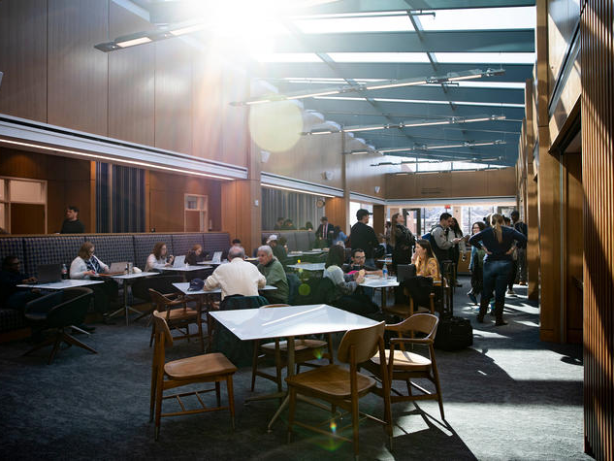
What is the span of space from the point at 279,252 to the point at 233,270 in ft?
12.5

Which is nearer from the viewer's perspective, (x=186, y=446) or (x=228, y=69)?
(x=186, y=446)

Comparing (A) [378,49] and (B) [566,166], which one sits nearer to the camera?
(B) [566,166]

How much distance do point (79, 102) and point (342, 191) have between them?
12.3 meters

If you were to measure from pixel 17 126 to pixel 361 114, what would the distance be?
989cm

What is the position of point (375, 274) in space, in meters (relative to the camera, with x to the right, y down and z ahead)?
(1.02, 0.65, 6.55)

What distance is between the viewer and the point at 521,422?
11.1ft

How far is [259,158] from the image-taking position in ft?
39.6

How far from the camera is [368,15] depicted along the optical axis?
7.20 m

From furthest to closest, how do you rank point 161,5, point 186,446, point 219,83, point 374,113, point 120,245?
point 374,113 > point 219,83 > point 120,245 > point 161,5 > point 186,446

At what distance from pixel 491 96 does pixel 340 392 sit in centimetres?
1009

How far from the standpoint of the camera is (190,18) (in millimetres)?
6100

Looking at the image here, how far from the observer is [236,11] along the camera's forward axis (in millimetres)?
5662

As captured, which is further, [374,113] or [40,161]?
[374,113]

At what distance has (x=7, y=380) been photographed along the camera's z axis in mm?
4291

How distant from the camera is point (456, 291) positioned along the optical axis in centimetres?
1065

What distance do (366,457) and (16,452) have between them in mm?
2337

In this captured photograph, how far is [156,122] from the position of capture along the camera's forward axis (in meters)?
8.71

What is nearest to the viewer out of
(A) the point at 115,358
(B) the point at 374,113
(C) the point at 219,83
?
(A) the point at 115,358

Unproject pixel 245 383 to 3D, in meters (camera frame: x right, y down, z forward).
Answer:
(-0.60, 1.50, 4.26)

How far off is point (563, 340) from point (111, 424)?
17.9 feet

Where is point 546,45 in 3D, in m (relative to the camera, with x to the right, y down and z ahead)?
(3.37, -2.61, 6.25)

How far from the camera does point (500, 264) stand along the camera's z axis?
6747mm
